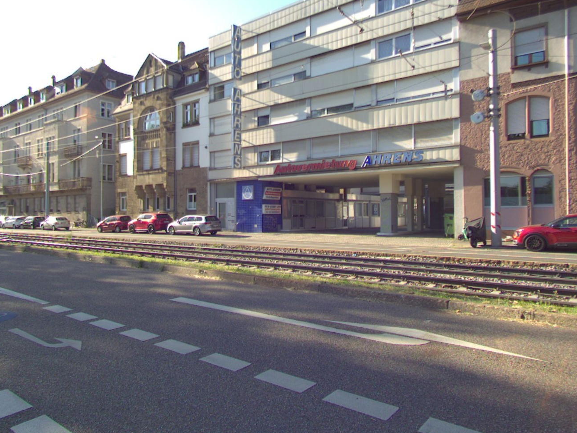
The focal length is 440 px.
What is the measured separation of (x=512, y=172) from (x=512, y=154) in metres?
0.90

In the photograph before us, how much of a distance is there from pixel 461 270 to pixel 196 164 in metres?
28.4

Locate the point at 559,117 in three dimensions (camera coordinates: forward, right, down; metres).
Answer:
(22.58, 12.84, -4.64)

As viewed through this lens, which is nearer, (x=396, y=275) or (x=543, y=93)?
(x=396, y=275)

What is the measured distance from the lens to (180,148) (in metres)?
38.6

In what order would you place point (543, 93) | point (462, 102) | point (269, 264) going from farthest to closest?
point (462, 102)
point (543, 93)
point (269, 264)

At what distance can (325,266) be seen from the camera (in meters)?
12.8

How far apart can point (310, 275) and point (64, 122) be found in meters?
50.6

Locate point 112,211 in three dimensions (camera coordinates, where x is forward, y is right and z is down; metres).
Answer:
(51.09, -21.12, -0.60)

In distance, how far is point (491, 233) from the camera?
24322mm

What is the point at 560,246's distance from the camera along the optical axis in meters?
18.7

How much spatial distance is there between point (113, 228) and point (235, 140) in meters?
13.7

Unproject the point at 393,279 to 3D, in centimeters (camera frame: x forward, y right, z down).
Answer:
(1085, 243, 143)

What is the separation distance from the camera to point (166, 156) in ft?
126

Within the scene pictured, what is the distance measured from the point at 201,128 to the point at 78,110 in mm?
22114

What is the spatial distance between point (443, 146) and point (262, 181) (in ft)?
42.8

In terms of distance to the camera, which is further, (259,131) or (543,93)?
(259,131)

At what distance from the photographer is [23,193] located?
191 feet

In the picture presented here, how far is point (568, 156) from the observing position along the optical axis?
22369 millimetres

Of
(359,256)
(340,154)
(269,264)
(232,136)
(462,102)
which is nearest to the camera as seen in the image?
(269,264)

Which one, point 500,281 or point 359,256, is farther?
point 359,256

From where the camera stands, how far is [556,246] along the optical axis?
1879cm

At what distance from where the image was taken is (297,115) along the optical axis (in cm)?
3145
